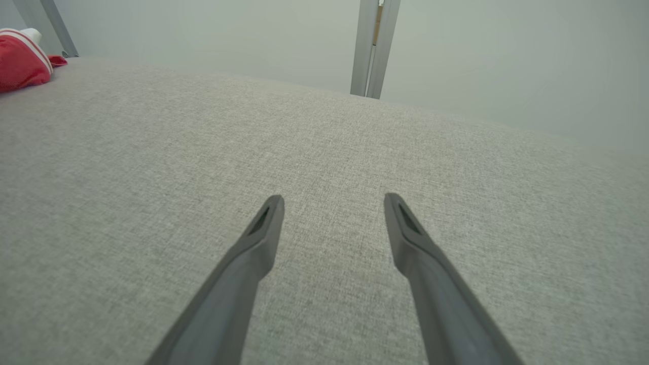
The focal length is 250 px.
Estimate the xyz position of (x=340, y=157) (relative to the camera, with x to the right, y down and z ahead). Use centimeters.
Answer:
(1.2, -1.8, 18.9)

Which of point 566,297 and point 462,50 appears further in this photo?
point 462,50

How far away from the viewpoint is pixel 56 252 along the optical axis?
11.9 centimetres

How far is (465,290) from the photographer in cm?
6.4

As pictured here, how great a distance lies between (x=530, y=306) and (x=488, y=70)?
1.754 feet

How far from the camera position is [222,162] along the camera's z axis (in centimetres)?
17.6

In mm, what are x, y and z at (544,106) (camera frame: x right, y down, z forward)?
(454, -156, 502)

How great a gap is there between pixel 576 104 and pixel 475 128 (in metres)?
0.425

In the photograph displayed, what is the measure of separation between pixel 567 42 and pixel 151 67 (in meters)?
0.696

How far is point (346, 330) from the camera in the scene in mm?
102

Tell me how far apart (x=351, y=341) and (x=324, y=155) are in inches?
4.86

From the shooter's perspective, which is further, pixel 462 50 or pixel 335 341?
pixel 462 50

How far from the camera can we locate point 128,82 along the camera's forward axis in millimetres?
288

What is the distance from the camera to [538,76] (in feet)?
1.559

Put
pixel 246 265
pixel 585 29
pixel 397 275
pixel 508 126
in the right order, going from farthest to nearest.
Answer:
1. pixel 585 29
2. pixel 508 126
3. pixel 397 275
4. pixel 246 265

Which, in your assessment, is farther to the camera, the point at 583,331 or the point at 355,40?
the point at 355,40

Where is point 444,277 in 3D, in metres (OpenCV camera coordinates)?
(0.033, 0.026, 0.068)

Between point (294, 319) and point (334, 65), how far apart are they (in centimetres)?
59.2

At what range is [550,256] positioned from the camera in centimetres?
13.4

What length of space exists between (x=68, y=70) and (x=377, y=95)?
55.8cm

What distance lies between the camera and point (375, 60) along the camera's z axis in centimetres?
55.7

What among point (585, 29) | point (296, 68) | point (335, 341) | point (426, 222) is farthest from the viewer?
point (296, 68)

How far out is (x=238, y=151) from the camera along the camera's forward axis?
0.188 meters
